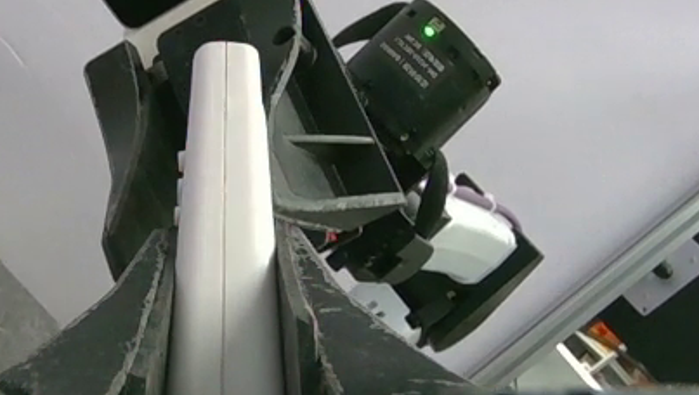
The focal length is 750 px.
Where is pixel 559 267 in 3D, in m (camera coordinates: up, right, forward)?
(-0.079, 0.235, 0.908)

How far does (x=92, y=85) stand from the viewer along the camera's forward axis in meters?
0.266

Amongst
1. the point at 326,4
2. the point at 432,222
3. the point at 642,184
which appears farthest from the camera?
the point at 642,184

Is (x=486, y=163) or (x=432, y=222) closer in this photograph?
(x=432, y=222)

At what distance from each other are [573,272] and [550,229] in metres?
0.058

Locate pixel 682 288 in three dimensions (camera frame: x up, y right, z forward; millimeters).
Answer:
(-116, 425, 1049)

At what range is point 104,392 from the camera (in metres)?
0.073

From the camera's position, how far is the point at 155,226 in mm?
208

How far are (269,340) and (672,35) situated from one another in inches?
34.40

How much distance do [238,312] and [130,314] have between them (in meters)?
0.017

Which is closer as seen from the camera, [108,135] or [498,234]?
[108,135]

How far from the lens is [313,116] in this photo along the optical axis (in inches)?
10.20

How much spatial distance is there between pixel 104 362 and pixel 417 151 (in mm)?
275

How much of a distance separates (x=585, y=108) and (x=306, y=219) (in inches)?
29.03

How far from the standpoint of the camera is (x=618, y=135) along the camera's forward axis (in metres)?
0.890

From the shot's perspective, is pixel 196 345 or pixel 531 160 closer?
pixel 196 345

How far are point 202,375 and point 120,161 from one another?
0.465ft

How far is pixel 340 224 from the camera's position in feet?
0.742

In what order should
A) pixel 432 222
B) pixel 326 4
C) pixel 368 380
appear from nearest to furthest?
1. pixel 368 380
2. pixel 432 222
3. pixel 326 4

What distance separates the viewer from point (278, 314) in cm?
11.4

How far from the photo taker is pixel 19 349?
0.727 metres

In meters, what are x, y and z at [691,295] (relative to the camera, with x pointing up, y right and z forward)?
(-0.124, 0.434, 1.046)

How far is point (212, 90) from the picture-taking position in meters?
0.157
